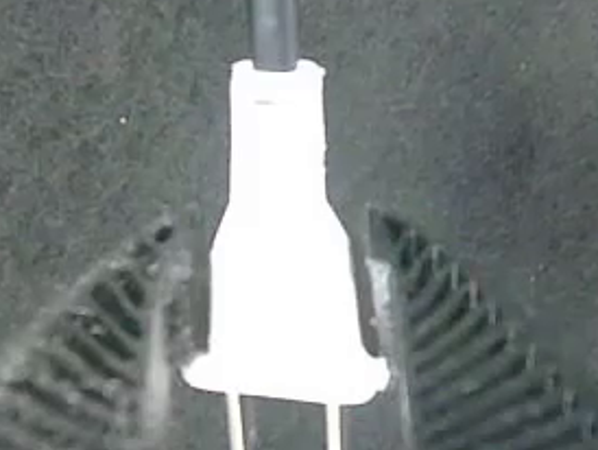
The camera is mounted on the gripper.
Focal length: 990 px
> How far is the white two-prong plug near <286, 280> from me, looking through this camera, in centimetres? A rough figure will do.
Depth: 12 cm.
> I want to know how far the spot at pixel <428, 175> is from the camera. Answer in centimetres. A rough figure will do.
Its depth is about 21 cm.
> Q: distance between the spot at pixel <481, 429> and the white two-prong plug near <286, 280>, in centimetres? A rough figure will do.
Roughly 4 cm.
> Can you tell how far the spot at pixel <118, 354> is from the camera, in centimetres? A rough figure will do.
11 cm, roughly.
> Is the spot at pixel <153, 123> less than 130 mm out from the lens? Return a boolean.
False
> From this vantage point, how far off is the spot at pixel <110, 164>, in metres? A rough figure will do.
It's 0.20 m away.
